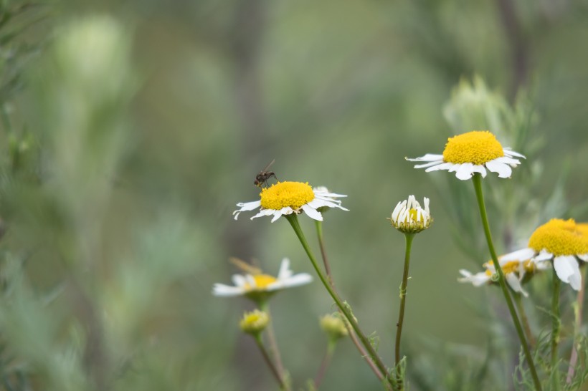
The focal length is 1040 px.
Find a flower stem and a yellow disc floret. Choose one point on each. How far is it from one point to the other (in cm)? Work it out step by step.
Flower stem: at (335, 298), depth ≈ 19.1 cm
Yellow disc floret: at (472, 148), depth ≈ 20.4 cm
Difference across the image ≈ 3.9 cm
Depth difference = 20.4 − 19.1 = 1.3 cm
Total distance = √(difference across the image² + depth difference²) = √(3.9² + 1.3²) = 4.1 cm
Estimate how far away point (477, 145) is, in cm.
20.5
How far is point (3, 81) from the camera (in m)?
0.24
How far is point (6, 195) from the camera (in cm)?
24.5
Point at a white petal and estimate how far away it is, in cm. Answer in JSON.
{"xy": [427, 158], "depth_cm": 21.2}
